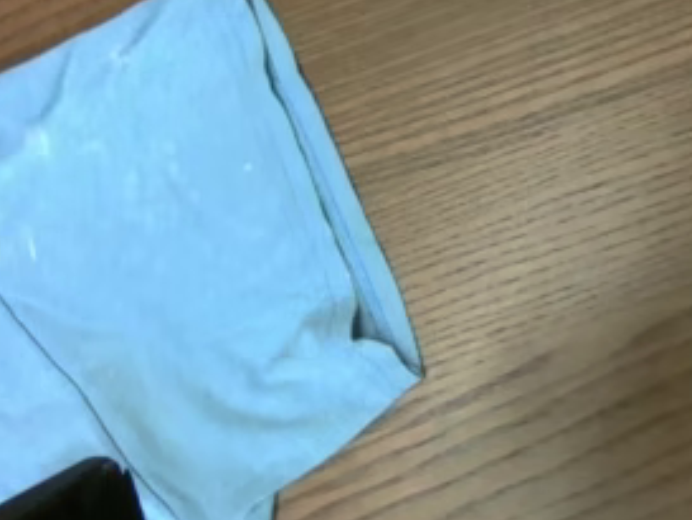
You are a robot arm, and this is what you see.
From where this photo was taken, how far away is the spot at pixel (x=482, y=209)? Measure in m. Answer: 0.314 m
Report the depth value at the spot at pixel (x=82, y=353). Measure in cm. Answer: 35.8 cm
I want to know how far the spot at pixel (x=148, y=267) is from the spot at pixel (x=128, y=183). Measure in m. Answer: 0.035 m
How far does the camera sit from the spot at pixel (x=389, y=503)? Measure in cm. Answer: 32.0 cm
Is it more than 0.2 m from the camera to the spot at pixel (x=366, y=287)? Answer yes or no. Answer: yes
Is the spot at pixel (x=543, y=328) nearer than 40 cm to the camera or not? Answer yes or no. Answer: yes
